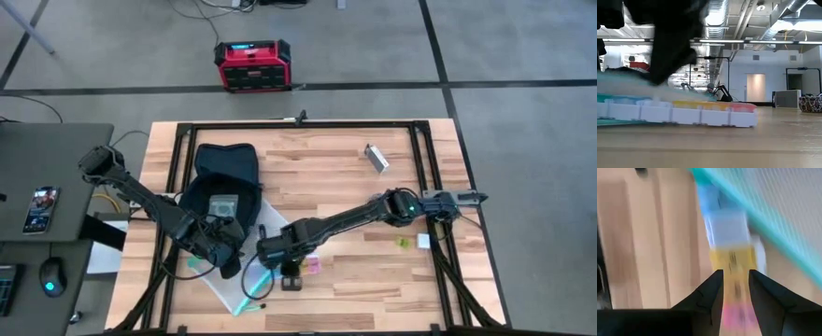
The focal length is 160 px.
How deep is the organizer near (731,260) relative to the fingertips, in the gripper's pointing direction, in metres?
Answer: about 0.045m
L/R offset to the organizer near (731,260) from the tips, in metres?
Answer: 0.003m to the left
